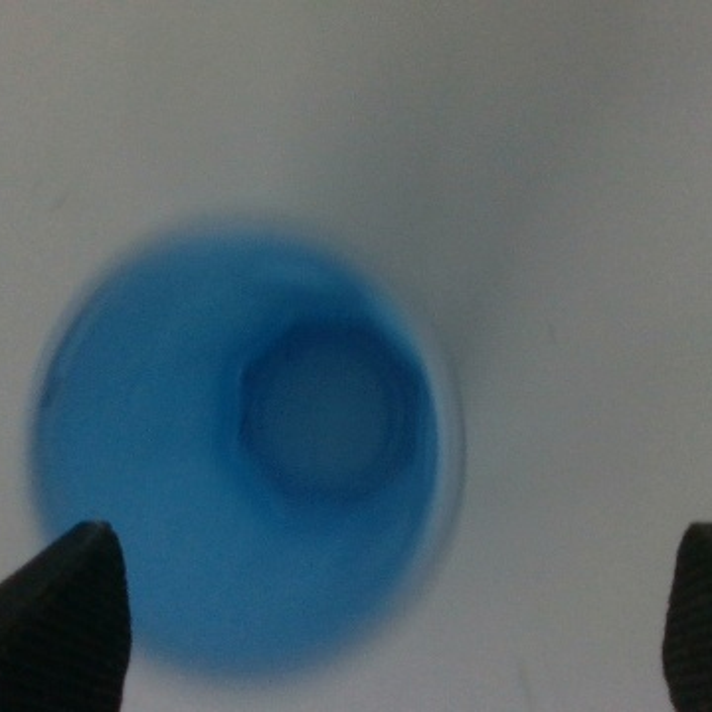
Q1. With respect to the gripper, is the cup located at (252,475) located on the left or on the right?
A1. Left

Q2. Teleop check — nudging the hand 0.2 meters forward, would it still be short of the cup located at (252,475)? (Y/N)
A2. N

